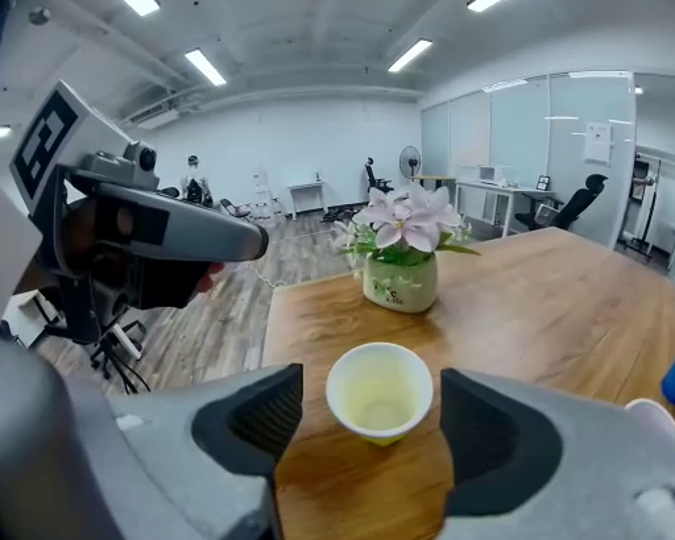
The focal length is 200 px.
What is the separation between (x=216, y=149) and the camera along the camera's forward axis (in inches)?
155.93

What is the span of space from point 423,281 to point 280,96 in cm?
521.7

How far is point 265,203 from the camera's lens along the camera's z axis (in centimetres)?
423.7

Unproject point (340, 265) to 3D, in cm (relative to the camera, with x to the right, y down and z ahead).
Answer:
(3.5, -5.2, 220.3)

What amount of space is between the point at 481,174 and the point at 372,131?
310.6 centimetres

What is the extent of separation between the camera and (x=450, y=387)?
71mm

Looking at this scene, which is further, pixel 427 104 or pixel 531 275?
pixel 427 104

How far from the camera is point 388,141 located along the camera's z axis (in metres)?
4.350

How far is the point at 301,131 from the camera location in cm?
407.9

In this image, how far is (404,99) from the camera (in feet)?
12.946

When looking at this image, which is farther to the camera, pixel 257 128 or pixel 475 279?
pixel 257 128

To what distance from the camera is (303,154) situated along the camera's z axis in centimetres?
429.5

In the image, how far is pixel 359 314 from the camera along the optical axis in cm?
31.2

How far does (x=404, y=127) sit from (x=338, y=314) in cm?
562.0

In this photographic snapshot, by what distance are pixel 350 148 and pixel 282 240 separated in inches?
113.67

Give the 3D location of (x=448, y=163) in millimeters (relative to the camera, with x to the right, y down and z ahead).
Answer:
(2357, -2343, 3603)

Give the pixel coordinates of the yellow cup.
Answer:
[380,391]
